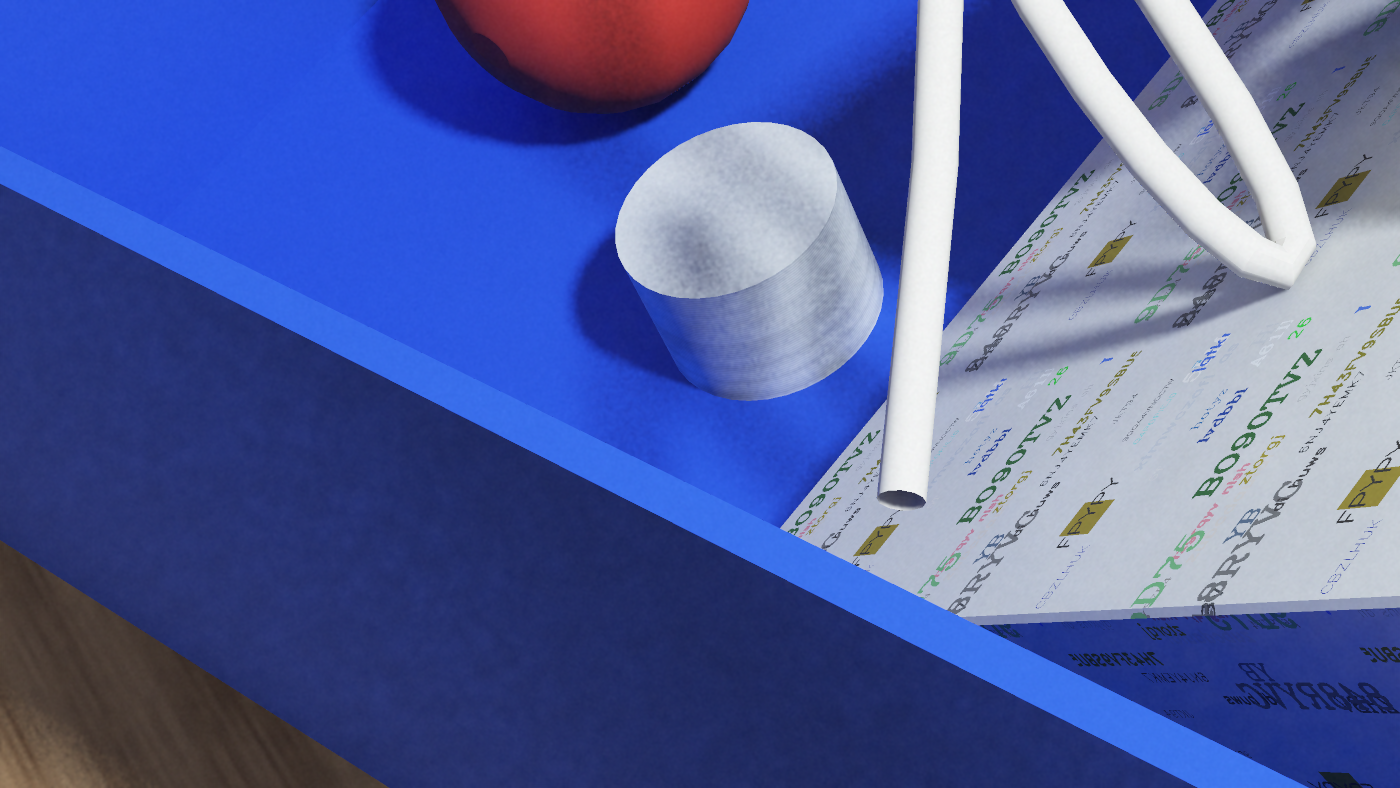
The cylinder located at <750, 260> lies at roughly 50.5 centimetres from the camera.
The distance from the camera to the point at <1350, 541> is 29.6 centimetres.
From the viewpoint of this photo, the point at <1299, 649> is 30.1 centimetres away.
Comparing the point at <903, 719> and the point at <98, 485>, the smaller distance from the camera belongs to the point at <903, 719>.
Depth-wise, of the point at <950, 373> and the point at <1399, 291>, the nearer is the point at <1399, 291>.
